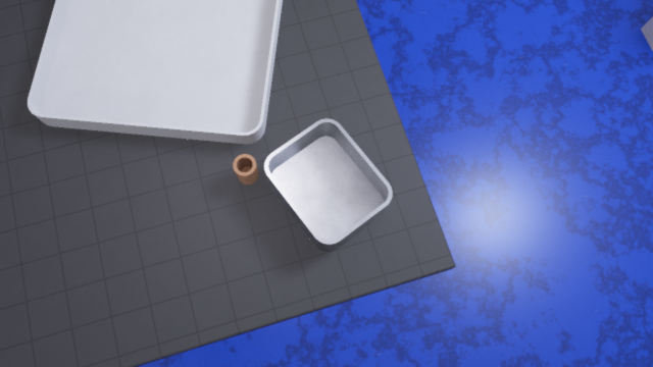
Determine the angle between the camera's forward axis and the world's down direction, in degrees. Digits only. 17
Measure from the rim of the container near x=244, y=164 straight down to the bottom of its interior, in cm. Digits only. 4
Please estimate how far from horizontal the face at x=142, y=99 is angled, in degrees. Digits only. 0
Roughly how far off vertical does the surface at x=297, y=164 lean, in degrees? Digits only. 90
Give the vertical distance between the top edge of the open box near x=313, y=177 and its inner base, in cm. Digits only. 5
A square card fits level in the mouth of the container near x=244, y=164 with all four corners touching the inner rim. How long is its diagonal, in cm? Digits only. 2
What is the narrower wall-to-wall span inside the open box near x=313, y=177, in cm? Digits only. 11
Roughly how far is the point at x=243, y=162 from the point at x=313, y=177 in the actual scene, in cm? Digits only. 10
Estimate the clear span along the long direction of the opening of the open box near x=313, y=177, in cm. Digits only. 14
